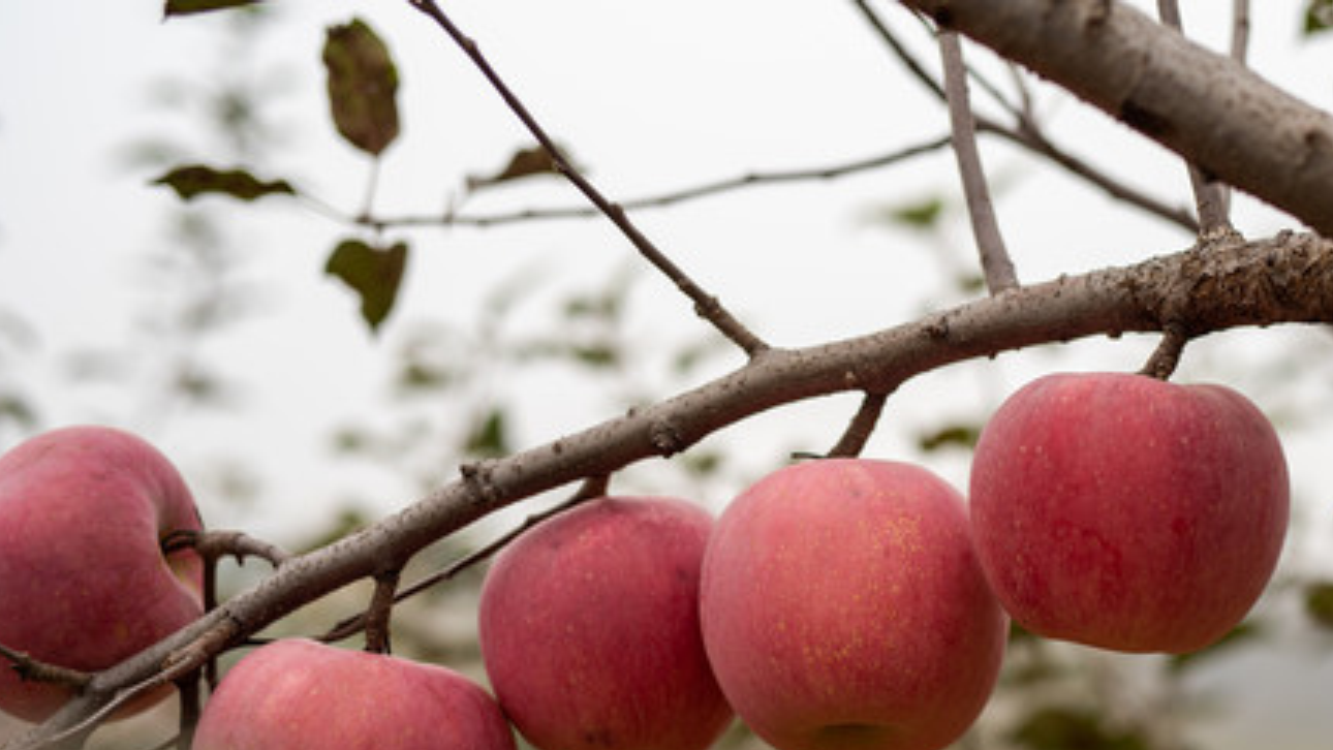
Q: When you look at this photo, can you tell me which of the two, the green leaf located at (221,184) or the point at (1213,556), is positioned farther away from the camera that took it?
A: The green leaf located at (221,184)
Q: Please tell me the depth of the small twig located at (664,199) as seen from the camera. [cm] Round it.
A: 55cm
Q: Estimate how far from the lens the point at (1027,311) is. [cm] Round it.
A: 45cm
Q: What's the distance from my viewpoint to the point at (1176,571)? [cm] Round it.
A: 45cm
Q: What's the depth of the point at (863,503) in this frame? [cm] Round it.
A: 48cm
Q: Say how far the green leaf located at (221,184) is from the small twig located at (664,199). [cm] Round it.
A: 14cm
